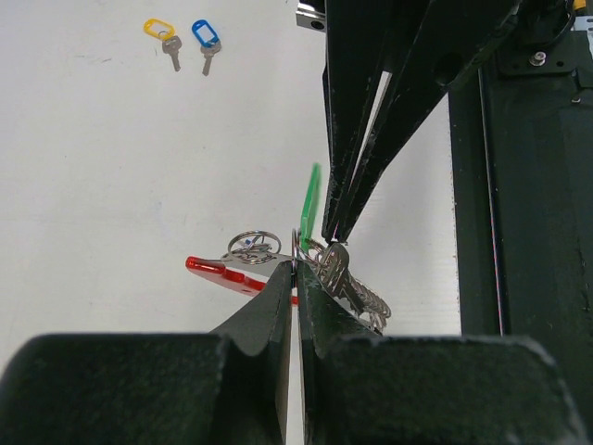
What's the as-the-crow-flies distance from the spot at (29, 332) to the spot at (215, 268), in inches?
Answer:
Estimated: 12.2 inches.
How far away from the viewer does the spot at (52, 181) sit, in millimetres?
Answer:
I'd say 417 millimetres.
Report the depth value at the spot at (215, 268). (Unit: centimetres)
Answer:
18.1 centimetres, roughly.
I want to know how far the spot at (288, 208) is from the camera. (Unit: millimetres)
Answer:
It's about 364 millimetres away.
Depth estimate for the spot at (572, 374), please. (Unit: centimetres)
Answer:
Estimated at 28.4 centimetres.
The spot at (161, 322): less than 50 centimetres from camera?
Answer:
yes
